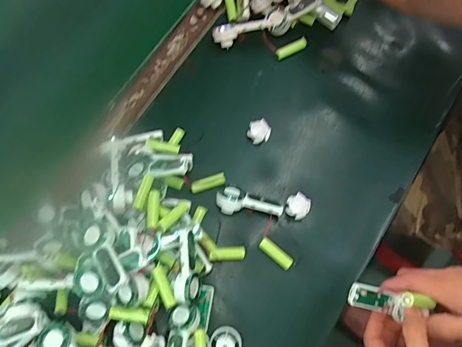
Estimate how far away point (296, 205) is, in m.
0.545
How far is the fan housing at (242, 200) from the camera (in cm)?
54.2
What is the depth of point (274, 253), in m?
0.531
